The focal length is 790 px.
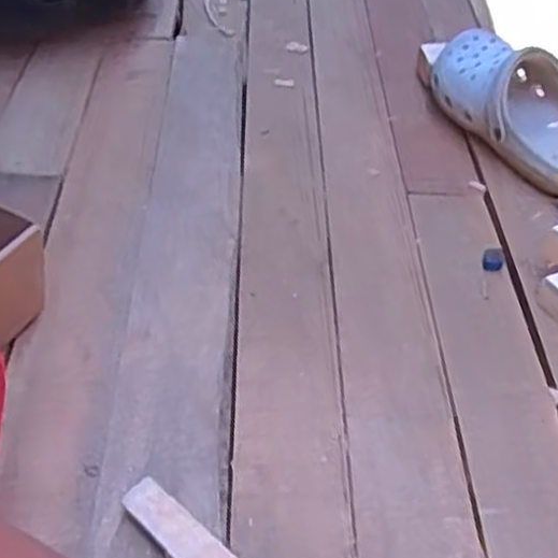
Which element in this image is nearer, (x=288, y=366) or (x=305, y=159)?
(x=288, y=366)

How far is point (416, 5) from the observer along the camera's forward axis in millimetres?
1202

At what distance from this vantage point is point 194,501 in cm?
55.6

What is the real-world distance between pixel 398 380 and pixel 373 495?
10.4cm

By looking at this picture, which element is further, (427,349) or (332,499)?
(427,349)

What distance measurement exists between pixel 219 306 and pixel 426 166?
318 millimetres

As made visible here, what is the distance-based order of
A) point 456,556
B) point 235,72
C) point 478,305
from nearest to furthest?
point 456,556 < point 478,305 < point 235,72

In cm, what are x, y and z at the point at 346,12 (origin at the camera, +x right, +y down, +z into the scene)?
(10.2, -40.1, 117.7)

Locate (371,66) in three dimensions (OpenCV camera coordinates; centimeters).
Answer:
(12.7, -29.1, 107.1)

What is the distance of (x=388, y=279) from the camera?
73.7 cm

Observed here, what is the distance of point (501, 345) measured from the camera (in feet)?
2.248

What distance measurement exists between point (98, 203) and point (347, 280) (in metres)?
0.266

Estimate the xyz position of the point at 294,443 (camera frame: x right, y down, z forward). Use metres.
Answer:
(0.012, 0.124, 0.604)

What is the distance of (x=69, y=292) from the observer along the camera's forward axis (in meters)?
0.710

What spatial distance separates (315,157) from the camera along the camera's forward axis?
35.60 inches

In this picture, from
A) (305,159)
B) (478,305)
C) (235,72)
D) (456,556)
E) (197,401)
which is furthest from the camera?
(235,72)

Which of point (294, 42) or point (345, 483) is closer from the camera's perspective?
point (345, 483)

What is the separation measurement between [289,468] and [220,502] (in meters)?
0.057

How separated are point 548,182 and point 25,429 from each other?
57.1 centimetres

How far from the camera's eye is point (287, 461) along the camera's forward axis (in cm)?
59.4

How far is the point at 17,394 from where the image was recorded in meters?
0.638

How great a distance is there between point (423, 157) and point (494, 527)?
461 mm

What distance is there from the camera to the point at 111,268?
728 millimetres
